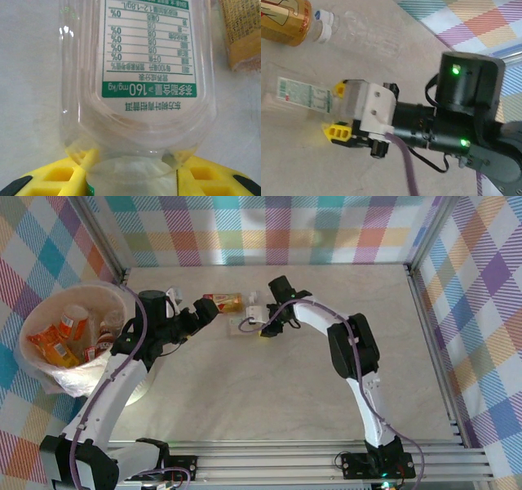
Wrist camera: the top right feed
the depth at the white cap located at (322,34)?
355 millimeters
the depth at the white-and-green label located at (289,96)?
294 millimeters
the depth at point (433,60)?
710 millimeters
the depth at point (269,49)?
332 millimeters
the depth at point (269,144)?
303 millimeters
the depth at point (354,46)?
435 millimeters
